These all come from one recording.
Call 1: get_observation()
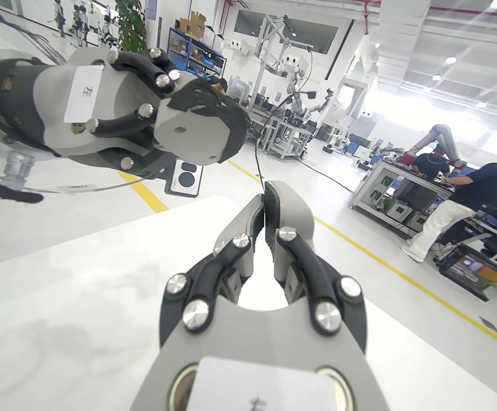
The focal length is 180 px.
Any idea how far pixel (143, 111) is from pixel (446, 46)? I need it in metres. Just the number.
6.85
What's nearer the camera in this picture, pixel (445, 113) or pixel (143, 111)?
pixel (143, 111)
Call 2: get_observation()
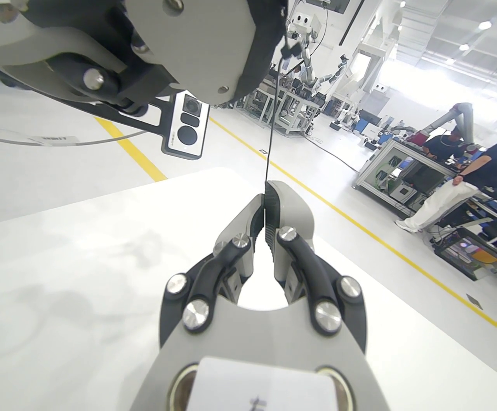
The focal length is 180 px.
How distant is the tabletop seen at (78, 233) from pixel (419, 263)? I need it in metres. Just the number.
2.75
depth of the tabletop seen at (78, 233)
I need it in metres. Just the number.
0.28
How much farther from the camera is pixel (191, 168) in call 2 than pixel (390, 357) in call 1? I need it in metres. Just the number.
1.29
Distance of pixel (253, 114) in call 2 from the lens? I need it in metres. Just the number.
4.07
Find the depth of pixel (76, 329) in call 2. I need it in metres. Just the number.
0.20
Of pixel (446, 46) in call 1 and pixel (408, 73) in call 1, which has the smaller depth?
pixel (446, 46) in call 1
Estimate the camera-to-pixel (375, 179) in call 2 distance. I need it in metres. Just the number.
2.89
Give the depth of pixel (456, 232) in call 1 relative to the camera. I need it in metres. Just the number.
2.44
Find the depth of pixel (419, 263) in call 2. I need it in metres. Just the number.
1.95
